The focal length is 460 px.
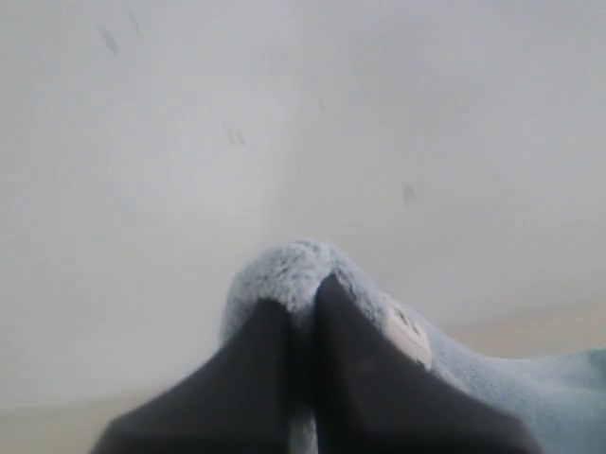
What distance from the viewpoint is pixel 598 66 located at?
0.512 metres

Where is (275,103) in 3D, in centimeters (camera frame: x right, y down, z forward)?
(-2.5, -10.0, 45.4)

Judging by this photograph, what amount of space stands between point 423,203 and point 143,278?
346 millimetres

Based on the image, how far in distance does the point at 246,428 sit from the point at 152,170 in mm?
443

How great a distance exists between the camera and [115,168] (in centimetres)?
45.8

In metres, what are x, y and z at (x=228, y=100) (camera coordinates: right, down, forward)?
(-0.069, -0.100, 0.443)

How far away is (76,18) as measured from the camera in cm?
37.4

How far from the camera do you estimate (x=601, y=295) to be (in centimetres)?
75.7

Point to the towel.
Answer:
(294, 259)

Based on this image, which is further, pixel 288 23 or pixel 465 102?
pixel 465 102

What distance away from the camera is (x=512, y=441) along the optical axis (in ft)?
0.166

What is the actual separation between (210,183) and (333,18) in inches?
7.99

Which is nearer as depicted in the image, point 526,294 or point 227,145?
point 227,145

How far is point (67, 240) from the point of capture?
1.610 feet

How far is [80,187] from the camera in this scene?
1.511 feet

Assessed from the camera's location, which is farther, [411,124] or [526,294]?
[526,294]

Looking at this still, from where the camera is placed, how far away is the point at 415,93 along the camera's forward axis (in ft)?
1.578

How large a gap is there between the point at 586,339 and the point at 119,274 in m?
0.644
